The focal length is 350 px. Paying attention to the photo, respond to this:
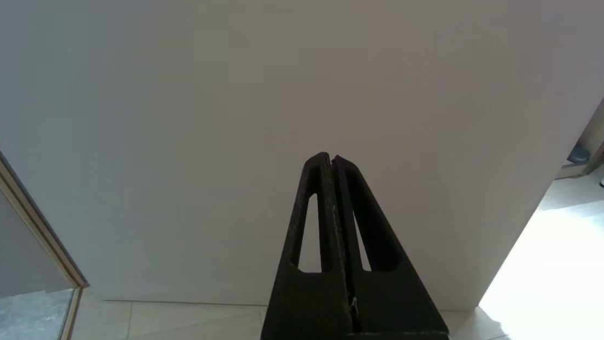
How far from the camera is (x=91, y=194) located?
2.106ft

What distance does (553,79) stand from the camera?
1.609ft

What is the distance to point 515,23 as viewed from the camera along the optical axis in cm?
44.7

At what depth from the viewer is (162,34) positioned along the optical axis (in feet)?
1.52

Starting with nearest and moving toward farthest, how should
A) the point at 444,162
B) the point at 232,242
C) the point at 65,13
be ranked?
the point at 65,13 < the point at 444,162 < the point at 232,242

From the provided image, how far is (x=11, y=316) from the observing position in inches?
32.66

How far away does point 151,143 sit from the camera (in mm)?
569

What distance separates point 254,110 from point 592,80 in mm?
476

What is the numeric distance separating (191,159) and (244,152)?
0.09 meters

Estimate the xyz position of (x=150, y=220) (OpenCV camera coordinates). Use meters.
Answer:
(-0.297, 0.099, 0.682)

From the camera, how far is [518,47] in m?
0.46

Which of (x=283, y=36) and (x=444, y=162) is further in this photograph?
(x=444, y=162)

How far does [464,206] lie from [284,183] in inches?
13.03

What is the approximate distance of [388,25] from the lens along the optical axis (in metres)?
0.45

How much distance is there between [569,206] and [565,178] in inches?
5.64

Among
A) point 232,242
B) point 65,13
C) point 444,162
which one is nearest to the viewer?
point 65,13

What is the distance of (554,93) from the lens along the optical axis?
0.50 m

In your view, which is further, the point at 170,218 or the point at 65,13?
the point at 170,218

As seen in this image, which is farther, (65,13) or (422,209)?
(422,209)

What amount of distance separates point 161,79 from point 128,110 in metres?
0.08

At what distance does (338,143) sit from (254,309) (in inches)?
20.51

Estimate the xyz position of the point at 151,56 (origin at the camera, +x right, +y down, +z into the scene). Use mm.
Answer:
(-207, -154, 481)

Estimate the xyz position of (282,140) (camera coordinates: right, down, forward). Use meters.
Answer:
(-0.031, -0.046, 0.561)
